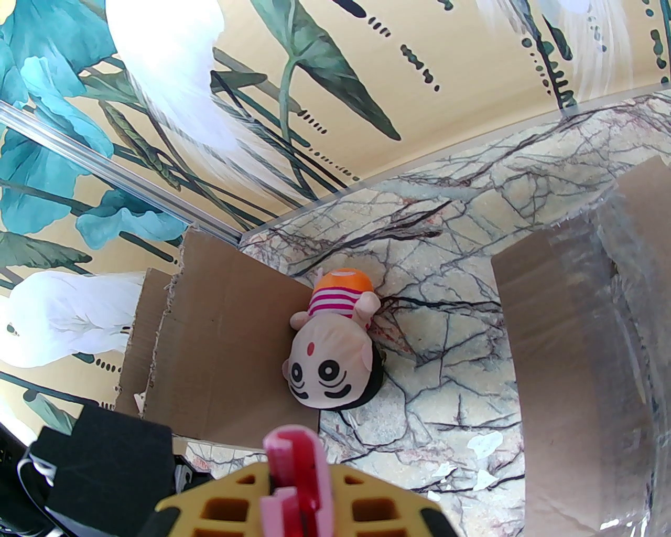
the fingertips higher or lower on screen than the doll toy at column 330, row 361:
Lower.
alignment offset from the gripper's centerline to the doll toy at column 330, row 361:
2.6 cm right, then 15.2 cm down.
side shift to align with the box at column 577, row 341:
12.0 cm right.
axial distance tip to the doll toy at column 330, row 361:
20.7 cm.
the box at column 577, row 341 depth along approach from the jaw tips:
3.1 cm.
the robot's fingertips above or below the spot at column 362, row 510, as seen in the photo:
Above.
